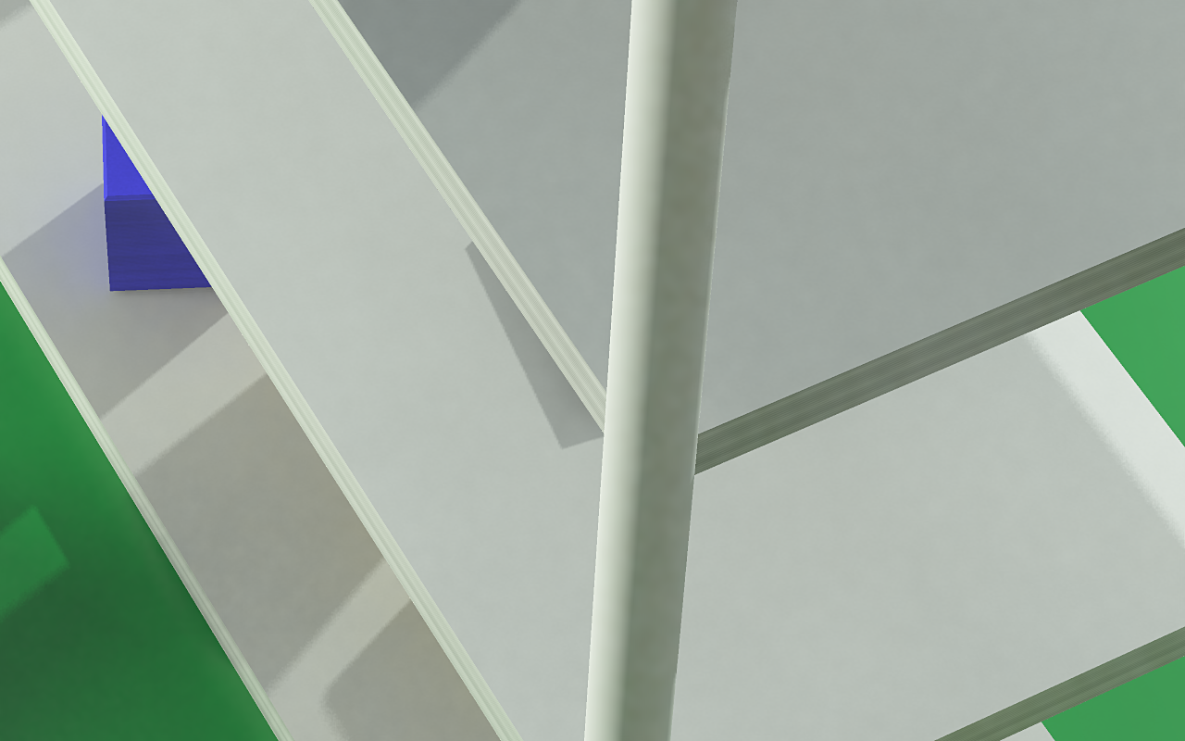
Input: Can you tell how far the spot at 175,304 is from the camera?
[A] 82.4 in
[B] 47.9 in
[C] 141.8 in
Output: B
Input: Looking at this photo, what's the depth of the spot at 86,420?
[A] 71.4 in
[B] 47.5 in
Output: B
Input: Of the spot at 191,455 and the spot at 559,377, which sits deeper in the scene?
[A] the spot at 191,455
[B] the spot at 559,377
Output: A
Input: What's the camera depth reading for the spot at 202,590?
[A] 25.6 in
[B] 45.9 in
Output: B
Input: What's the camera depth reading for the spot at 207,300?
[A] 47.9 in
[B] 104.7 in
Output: A
